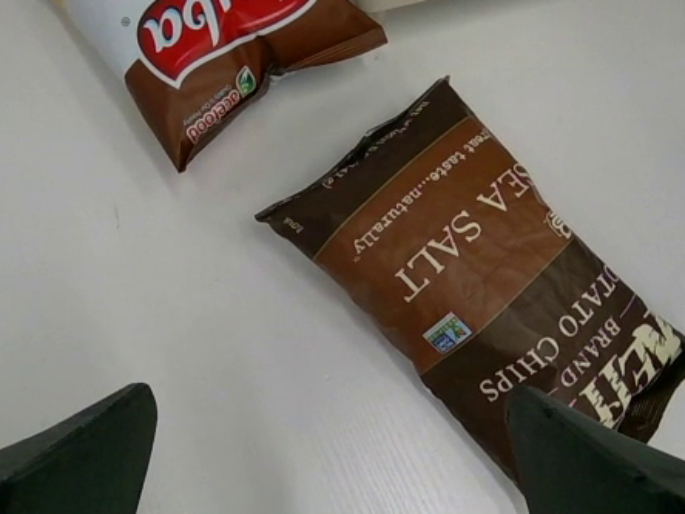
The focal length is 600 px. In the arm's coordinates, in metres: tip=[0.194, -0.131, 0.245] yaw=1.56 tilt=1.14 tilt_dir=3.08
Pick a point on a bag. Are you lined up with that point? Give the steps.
Bag: pixel (438, 233)
Where the gripper would land if lowered vertically: (293, 451)
Error right in the picture ≈ 0.078 m
Error up in the picture ≈ 0.123 m
Picture right, in the arm's axes = (cos(yaw), sin(yaw)) = (cos(1.56), sin(1.56)) = (0.011, 1.000)
Picture up, in the arm's axes = (-sin(yaw), cos(yaw)) = (-1.000, 0.011)
Move = error right * picture right + error up * picture up = 0.078 * (0.011, 1.000) + 0.123 * (-1.000, 0.011) = (-0.122, 0.079) m
Target = tip + move = (0.194, -0.131) + (-0.122, 0.079) = (0.072, -0.052) m
Distance to move = sqrt((-0.122)^2 + 0.079^2) = 0.145 m
Lined up (within 0.02 m)? 0.145 >= 0.02, so no
